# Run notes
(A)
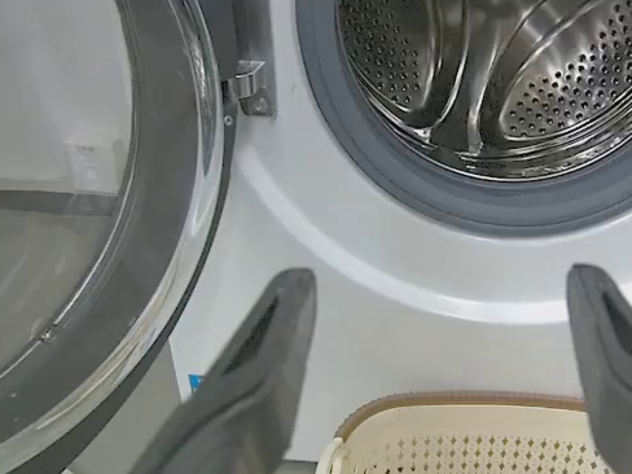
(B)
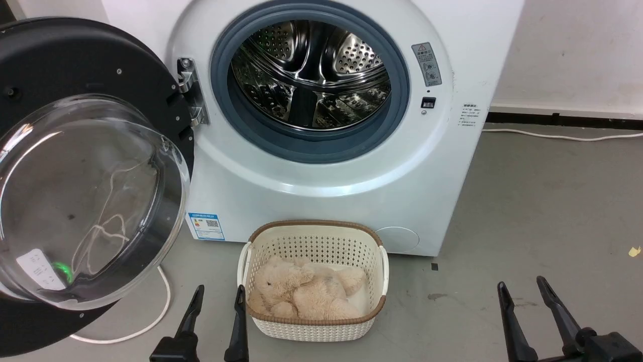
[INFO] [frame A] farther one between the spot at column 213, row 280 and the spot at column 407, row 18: spot at column 407, row 18
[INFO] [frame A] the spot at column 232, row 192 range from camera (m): 0.545
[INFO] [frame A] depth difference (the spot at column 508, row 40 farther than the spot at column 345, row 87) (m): 0.286
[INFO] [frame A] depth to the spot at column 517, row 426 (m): 0.584
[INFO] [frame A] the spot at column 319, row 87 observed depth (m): 0.504
